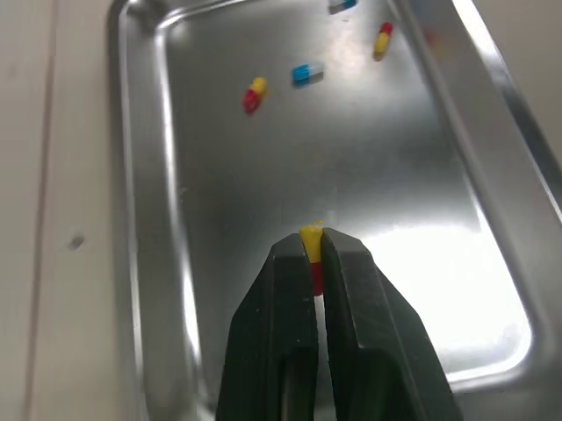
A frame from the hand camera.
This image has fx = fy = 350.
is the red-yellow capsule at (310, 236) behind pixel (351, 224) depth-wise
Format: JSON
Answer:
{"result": false}
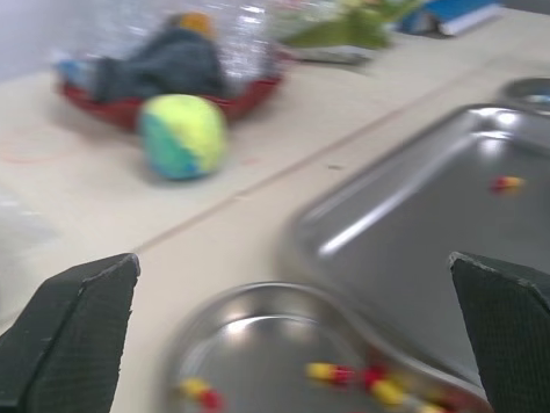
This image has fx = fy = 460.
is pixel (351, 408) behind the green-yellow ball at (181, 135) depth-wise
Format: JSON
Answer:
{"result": false}
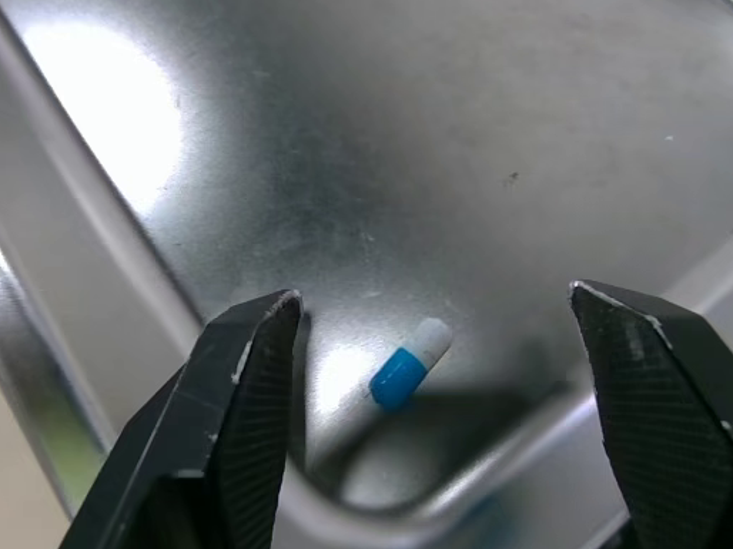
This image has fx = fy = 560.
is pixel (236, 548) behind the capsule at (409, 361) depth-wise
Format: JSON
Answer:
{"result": false}
